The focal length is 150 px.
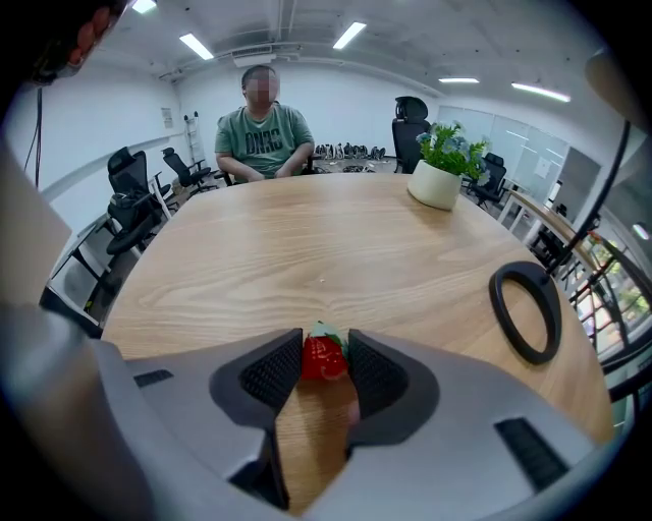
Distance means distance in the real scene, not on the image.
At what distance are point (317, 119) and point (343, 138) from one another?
37.08 inches

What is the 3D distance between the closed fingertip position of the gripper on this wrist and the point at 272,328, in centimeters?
4.0

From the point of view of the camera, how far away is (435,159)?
237 mm

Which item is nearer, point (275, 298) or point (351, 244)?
point (275, 298)

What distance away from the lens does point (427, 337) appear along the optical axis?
0.355 ft

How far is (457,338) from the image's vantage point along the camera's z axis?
104mm

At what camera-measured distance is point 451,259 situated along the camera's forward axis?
17.3 cm

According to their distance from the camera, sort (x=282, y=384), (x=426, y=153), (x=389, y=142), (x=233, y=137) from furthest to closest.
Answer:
(x=389, y=142) → (x=233, y=137) → (x=426, y=153) → (x=282, y=384)

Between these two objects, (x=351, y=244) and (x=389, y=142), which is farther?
(x=389, y=142)

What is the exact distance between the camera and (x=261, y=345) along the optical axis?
76mm

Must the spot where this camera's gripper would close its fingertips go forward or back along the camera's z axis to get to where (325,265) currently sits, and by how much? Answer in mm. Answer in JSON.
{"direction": "forward", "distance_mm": 60}

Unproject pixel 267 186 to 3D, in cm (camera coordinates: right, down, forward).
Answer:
(-14.7, -17.2, 34.4)

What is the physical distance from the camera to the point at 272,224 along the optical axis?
223 mm

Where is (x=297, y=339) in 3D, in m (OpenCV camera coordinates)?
(-0.020, 0.058, 0.099)

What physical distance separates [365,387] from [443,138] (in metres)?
0.390

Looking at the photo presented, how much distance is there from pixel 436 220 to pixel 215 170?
5105mm

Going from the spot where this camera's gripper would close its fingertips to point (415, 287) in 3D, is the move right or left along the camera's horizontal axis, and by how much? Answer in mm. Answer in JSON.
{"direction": "right", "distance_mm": 98}

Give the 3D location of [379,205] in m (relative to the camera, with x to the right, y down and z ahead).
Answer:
(0.098, -0.098, 0.272)

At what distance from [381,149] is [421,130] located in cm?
455.7

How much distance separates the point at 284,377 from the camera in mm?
80

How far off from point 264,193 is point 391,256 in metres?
0.292

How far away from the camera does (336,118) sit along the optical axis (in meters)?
3.426

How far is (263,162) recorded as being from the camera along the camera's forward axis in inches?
30.05

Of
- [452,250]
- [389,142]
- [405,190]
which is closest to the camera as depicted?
[452,250]

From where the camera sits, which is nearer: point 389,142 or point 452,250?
point 452,250

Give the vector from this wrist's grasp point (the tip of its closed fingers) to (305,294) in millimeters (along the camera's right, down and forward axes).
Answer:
(-14, -18, 34)

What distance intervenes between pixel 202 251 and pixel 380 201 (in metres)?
0.313
